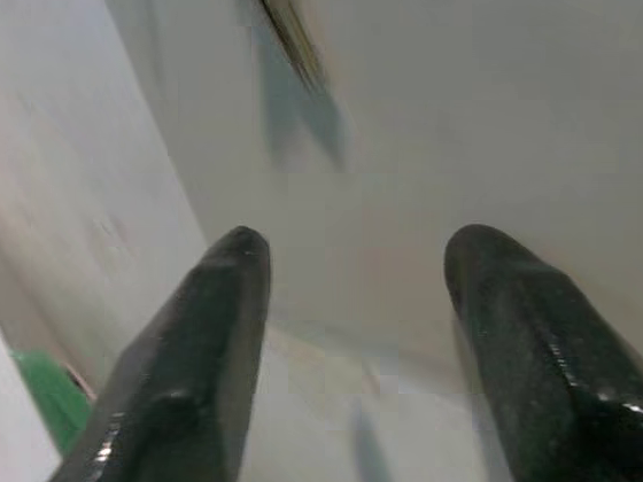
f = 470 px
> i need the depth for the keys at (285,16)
0.099 metres
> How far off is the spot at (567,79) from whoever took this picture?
0.068 metres
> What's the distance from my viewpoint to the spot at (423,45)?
0.082 metres
